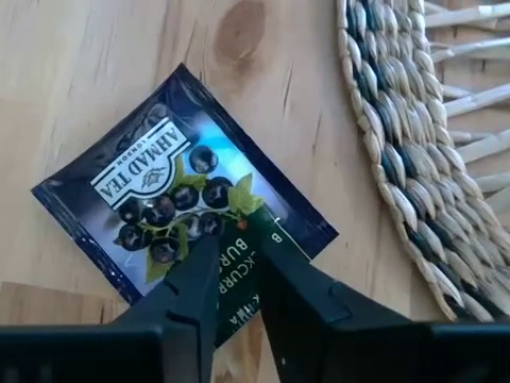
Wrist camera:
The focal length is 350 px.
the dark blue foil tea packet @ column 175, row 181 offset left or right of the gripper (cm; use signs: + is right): -2.0
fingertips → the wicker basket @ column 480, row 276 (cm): 6.5
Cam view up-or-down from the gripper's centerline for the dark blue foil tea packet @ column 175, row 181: up
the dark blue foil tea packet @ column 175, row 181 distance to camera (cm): 9.9
